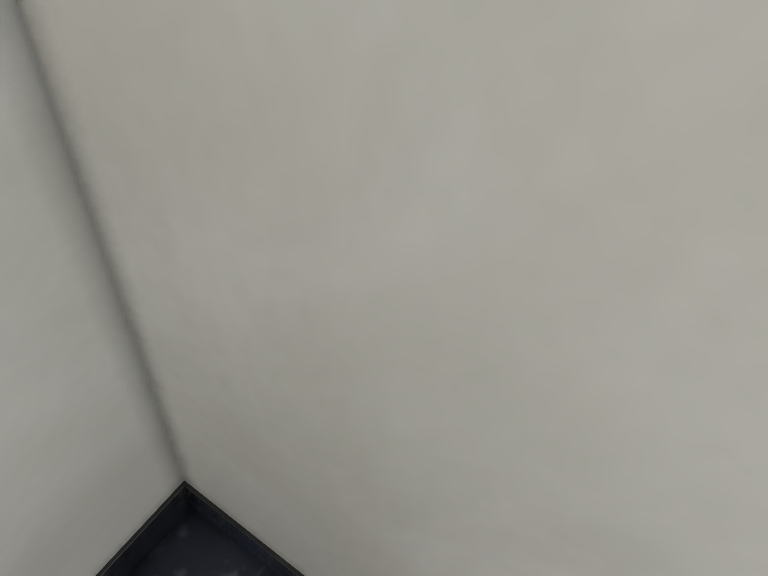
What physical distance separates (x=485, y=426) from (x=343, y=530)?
43.6 cm

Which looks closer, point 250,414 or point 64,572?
point 250,414

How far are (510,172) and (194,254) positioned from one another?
0.336 meters

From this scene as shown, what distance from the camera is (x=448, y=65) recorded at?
27.8 centimetres

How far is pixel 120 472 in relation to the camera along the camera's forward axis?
3.159ft

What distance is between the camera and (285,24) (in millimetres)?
318

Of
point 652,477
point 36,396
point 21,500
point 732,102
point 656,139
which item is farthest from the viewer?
point 21,500

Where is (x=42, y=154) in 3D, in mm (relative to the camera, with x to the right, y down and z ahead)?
(-289, -113, 540)

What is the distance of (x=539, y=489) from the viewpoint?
1.527 feet

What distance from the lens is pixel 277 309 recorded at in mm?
523

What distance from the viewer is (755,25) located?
20.3 cm

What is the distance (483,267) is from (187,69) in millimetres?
215

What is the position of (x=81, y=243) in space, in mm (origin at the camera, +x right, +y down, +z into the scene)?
(-301, -44, 635)

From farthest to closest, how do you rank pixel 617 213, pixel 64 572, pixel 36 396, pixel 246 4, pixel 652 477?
pixel 64 572
pixel 36 396
pixel 652 477
pixel 246 4
pixel 617 213

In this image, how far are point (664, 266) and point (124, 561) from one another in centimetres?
114.7

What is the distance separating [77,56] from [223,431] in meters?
0.525

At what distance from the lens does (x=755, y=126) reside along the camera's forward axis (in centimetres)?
22.2

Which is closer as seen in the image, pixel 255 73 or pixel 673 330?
pixel 673 330

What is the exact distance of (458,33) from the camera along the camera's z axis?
266 mm

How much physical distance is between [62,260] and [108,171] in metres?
0.138

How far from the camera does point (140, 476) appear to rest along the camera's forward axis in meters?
1.029

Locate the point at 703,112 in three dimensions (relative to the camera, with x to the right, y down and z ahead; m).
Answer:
(0.115, -0.063, 0.229)

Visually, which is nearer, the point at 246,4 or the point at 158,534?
the point at 246,4
